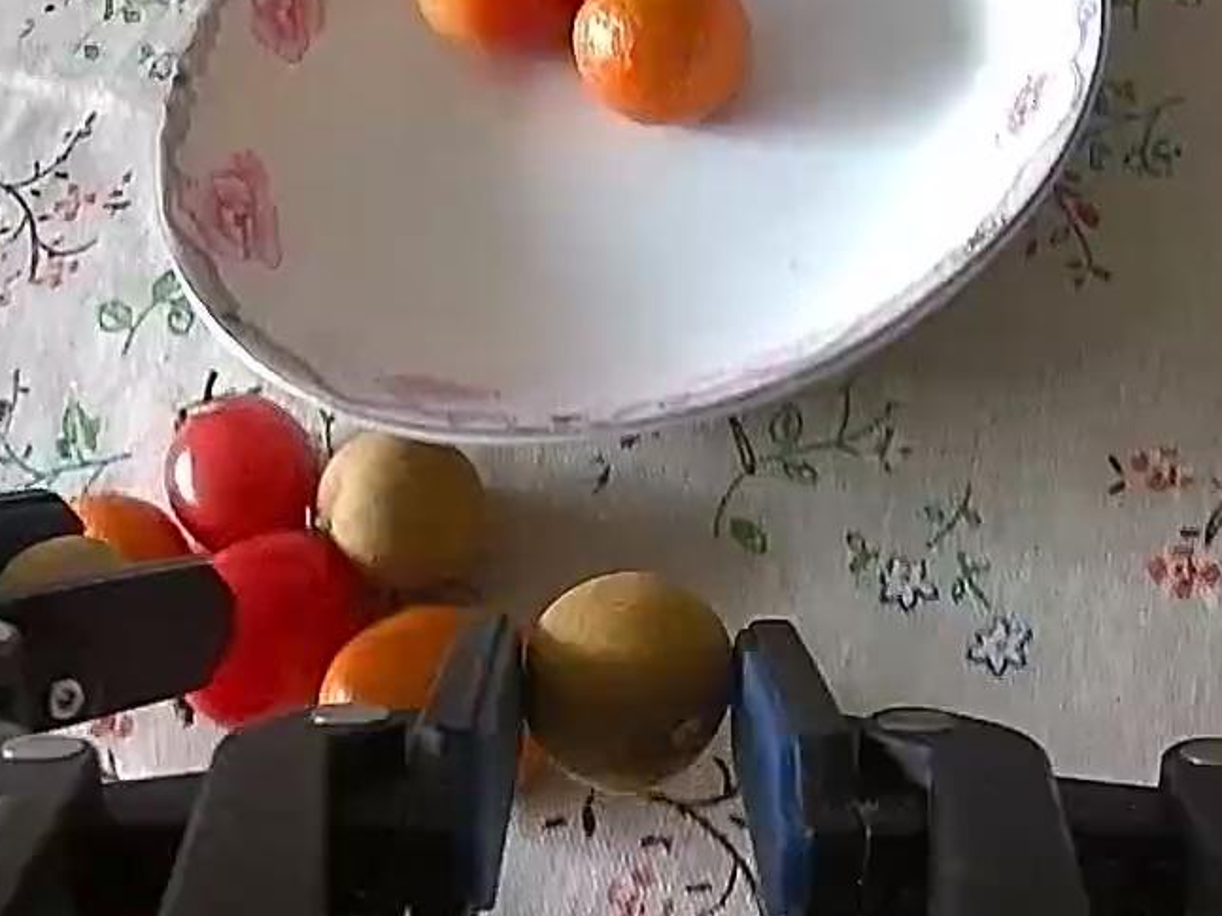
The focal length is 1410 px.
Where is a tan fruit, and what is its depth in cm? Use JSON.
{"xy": [631, 661], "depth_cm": 13.4}
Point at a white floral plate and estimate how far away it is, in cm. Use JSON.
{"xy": [412, 227], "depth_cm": 27.3}
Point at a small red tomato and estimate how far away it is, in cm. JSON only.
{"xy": [244, 474], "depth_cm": 23.9}
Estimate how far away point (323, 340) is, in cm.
24.3
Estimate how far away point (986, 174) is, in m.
0.231
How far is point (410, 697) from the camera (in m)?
0.200
